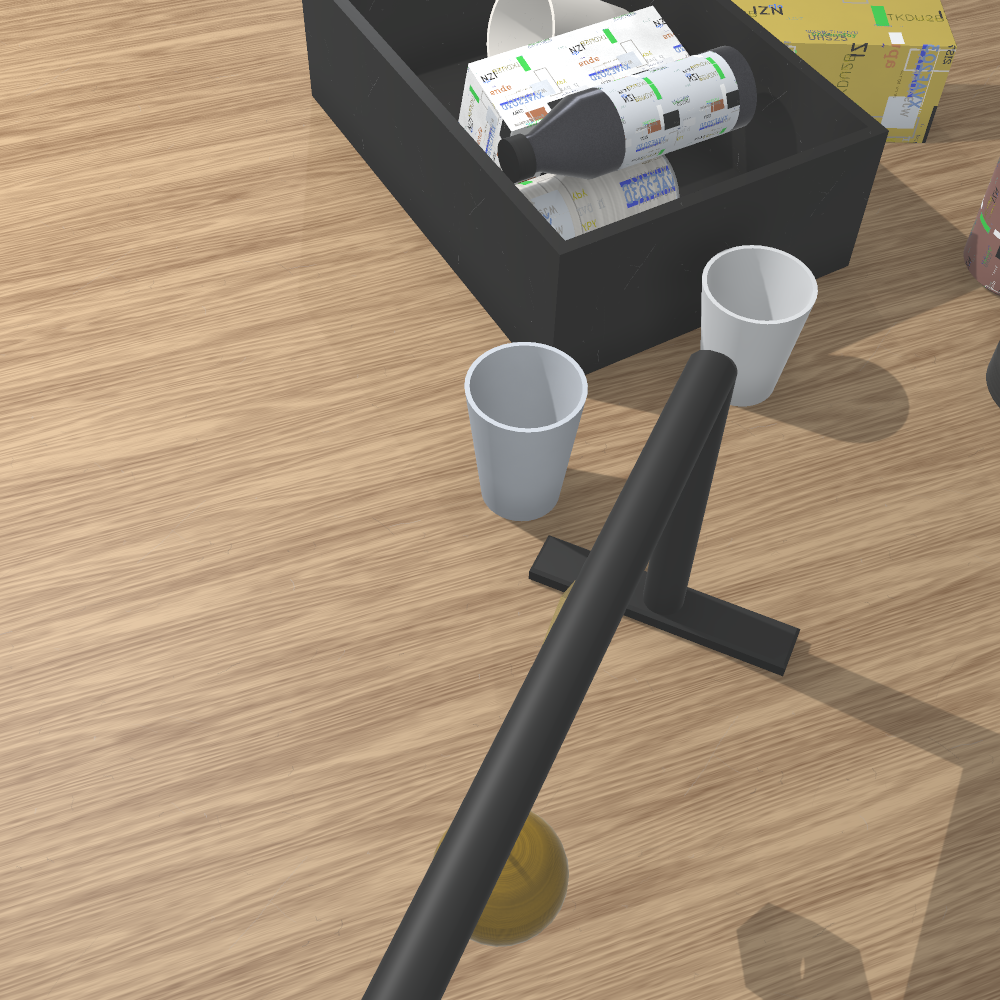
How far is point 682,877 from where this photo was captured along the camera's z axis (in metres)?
0.687

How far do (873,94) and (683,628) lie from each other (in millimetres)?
513

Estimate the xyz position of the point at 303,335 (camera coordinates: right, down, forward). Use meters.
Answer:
(-0.138, -0.115, 0.926)

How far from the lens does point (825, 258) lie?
3.149 feet

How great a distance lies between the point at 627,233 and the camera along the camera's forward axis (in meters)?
0.823

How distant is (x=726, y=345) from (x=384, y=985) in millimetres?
518

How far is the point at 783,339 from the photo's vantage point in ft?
2.742

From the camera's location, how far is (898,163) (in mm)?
1060

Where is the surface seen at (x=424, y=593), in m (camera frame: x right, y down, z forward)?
(-0.045, 0.056, 0.794)

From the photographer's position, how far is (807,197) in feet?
2.936

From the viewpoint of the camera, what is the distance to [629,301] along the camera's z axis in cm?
87.4

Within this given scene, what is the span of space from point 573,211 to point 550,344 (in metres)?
0.114

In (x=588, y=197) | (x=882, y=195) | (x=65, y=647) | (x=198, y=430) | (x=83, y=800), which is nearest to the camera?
(x=83, y=800)

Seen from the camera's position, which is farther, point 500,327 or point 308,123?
point 308,123

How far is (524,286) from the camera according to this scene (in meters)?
0.869

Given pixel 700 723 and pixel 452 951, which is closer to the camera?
pixel 452 951

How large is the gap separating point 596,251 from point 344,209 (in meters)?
0.270

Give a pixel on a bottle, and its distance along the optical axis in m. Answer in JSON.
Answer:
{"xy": [636, 118], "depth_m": 0.894}
